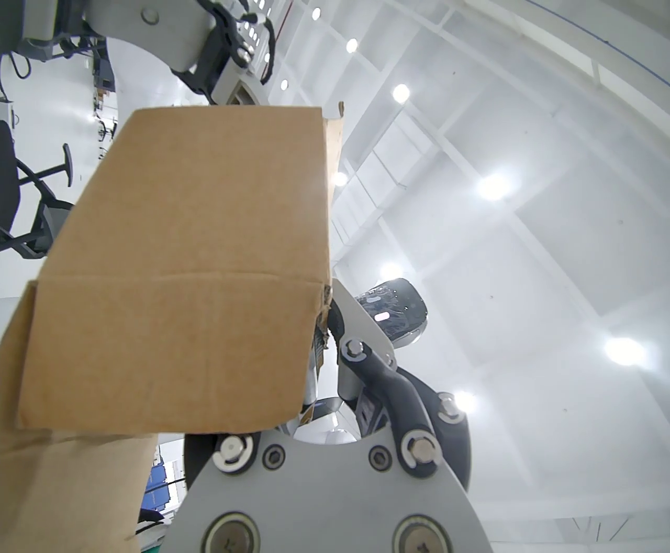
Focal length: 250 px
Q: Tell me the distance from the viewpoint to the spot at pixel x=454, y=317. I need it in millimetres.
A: approx. 3825 millimetres
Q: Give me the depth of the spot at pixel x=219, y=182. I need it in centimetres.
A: approx. 7.8 centimetres
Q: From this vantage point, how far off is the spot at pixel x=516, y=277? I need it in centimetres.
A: approx. 335.2 centimetres
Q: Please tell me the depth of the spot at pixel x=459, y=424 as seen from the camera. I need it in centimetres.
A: approx. 7.0 centimetres
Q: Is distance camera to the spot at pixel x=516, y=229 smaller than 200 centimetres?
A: no
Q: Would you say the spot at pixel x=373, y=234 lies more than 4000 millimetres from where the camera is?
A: yes
